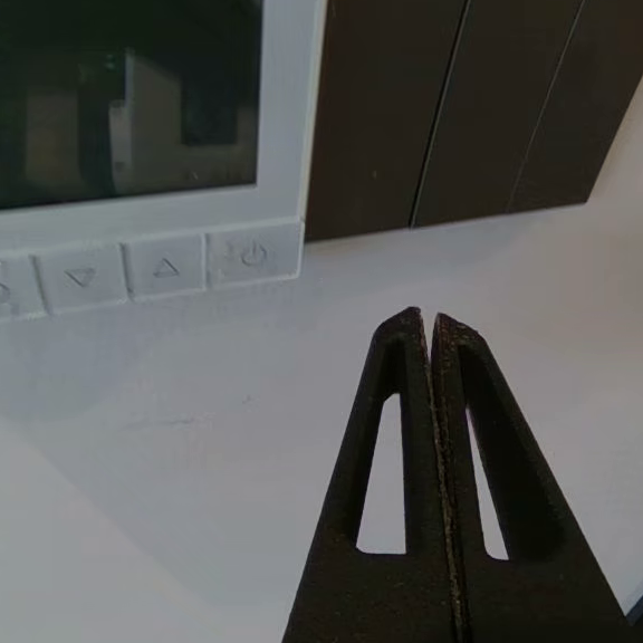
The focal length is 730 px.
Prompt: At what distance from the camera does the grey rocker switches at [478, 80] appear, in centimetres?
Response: 15.0 cm

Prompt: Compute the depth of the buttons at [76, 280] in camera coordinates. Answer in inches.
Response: 5.5 in

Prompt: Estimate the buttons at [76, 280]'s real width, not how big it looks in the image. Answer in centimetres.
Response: 1.5 cm

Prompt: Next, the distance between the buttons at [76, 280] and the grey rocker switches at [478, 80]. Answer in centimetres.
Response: 9.1 cm

